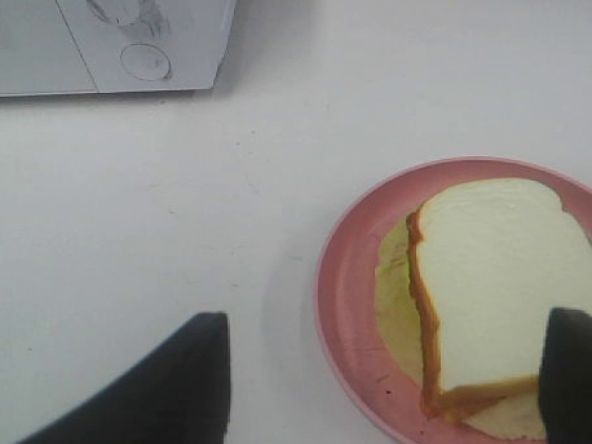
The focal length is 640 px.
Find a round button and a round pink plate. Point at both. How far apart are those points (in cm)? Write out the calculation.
Round button: at (145, 62), depth ≈ 50.0 cm
Round pink plate: at (372, 378), depth ≈ 36.8 cm
Gap across the image ≈ 27.2 cm
Depth gap = 50.0 - 36.8 = 13.2 cm
Total distance = sqrt(gap across the image^2 + depth gap^2) = sqrt(27.2^2 + 13.2^2) = 30.2 cm
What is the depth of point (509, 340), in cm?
33.5
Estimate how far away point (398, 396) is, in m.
0.362
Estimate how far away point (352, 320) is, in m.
0.390
